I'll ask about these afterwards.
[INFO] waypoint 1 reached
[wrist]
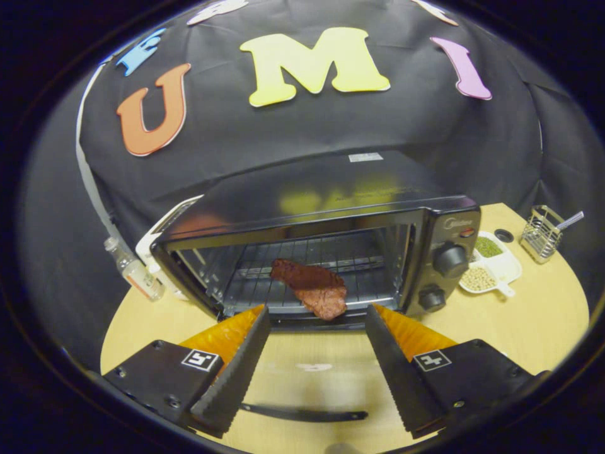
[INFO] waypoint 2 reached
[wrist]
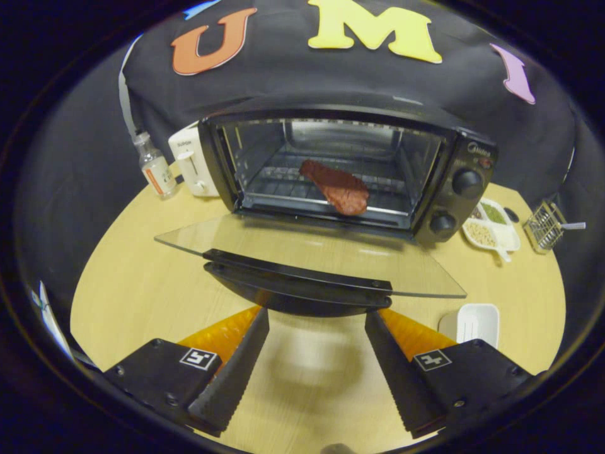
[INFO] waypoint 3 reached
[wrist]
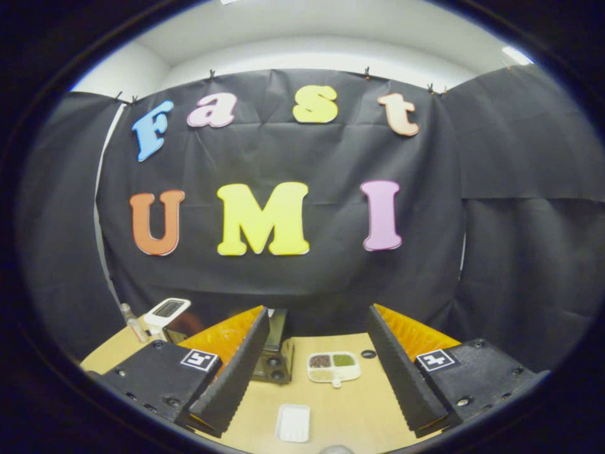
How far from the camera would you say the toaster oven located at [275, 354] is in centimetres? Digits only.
37.0

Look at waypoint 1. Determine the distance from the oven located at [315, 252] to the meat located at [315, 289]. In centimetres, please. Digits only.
10.9

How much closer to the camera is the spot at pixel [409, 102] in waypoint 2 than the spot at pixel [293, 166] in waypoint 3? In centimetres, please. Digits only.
52.8

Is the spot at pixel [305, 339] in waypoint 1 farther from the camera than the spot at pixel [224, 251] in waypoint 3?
No.

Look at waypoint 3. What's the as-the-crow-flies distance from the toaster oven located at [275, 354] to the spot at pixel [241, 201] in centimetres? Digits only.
60.7

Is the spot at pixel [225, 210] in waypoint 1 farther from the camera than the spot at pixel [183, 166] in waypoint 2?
No.

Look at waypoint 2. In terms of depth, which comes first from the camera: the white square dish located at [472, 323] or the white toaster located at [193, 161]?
white square dish

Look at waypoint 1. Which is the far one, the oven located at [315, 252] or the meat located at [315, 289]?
oven

